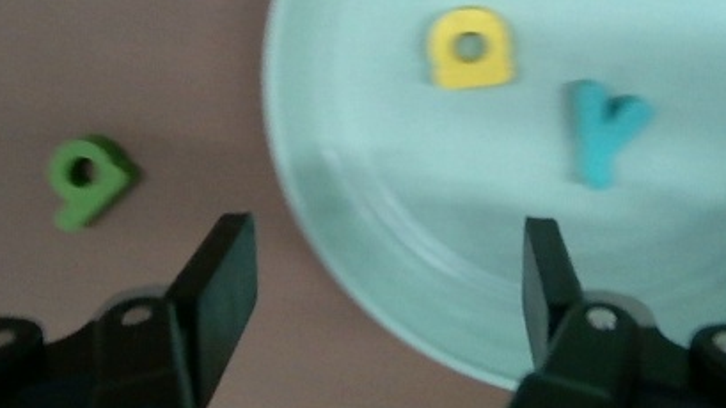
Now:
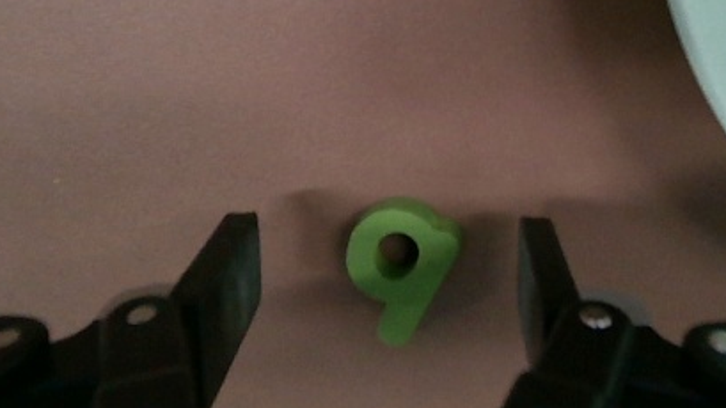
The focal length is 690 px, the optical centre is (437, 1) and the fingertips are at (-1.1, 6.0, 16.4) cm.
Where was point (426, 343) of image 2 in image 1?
[86, 234]
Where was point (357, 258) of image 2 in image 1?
[54, 166]
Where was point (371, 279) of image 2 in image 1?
[60, 182]
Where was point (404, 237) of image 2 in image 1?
[91, 162]
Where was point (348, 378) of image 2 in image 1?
[27, 243]
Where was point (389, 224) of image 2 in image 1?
[83, 151]
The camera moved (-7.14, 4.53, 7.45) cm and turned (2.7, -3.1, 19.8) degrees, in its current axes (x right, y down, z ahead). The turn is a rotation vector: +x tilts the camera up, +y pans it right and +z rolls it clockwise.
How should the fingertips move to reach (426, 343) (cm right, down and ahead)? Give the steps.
Match in image 1: (86, 234)
Lens distortion: small
With the camera's turn undone = (86, 234) rotated by (-2.7, 3.1, -19.8) degrees = (228, 364)
Parallax in x = 228 - 426 = -198 px
Pixels from centre = 228 - 437 = -209 px
Depth = (focal length * move right - pixels from centre * move ahead) / parallax = (690 * (-7.14) - (-209) * 7.45) / (-198) = (-4926.6 - (-1557.05)) / (-198) = -3369.55 / (-198) = 17.0 cm
Right of the camera = (x - centre x) * depth / focal length = (426 - 437) * 17.0 / 690 = -0.3 cm
Down from the camera = (y - centre y) * depth / focal length = (343 - 1) * 17.0 / 690 = 8.4 cm
Offset = (right, down, depth) - fingertips = (-0.3, 8.4, 17.0) - (-1.1, 6.0, 16.4) = (0.8, 2.4, 0.6) cm
Between the fingers? no
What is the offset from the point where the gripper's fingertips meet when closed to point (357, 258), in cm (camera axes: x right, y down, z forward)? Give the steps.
Match in image 1: (54, 166)
Lens distortion: small
With the camera's turn undone = (54, 166) rotated by (-2.7, 3.1, -19.8) degrees = (177, 309)
Parallax in x = 177 - 357 = -180 px
Pixels from centre = 177 - 437 = -260 px
Depth = (focal length * move right - pixels from centre * move ahead) / parallax = (690 * (-7.14) - (-260) * 7.45) / (-180) = (-4926.6 - (-1937)) / (-180) = -2989.6 / (-180) = 16.6 cm
Right of the camera = (x - centre x) * depth / focal length = (357 - 437) * 16.6 / 690 = -1.9 cm
Down from the camera = (y - centre y) * depth / focal length = (258 - 1) * 16.6 / 690 = 6.2 cm
Offset = (right, down, depth) - fingertips = (-1.9, 6.2, 16.6) - (-1.1, 6.0, 16.4) = (-0.8, 0.2, 0.2) cm
Between the fingers? yes
